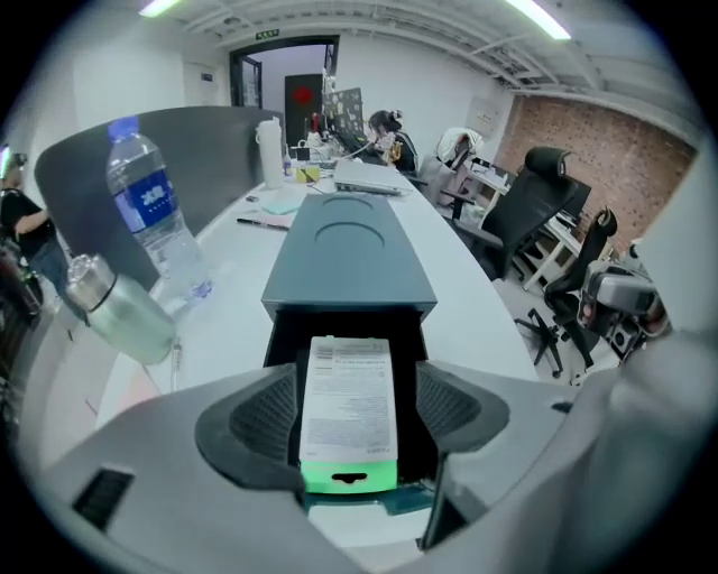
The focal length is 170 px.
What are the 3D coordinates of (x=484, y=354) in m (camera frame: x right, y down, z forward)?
(0.163, 0.090, 0.180)

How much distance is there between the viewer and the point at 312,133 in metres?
0.794

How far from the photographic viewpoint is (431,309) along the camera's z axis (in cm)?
14.7

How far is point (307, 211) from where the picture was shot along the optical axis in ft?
0.747

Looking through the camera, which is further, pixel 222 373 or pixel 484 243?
pixel 484 243

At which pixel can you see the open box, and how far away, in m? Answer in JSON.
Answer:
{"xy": [348, 264], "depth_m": 0.162}

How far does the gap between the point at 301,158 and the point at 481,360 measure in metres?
0.980

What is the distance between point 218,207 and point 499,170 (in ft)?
13.606

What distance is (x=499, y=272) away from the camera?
72.3 cm

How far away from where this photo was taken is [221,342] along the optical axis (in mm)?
156

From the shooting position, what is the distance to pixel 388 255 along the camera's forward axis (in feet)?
0.584

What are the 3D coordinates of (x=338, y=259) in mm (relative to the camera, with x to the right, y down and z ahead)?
(-19, -25, 164)

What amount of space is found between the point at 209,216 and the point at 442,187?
162.5 centimetres

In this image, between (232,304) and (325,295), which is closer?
(325,295)

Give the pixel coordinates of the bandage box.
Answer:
(348, 392)

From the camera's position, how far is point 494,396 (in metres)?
0.040

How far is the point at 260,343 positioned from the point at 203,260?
143 mm

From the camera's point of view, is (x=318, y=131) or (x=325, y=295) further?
(x=318, y=131)

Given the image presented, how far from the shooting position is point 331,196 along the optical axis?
27.4 cm
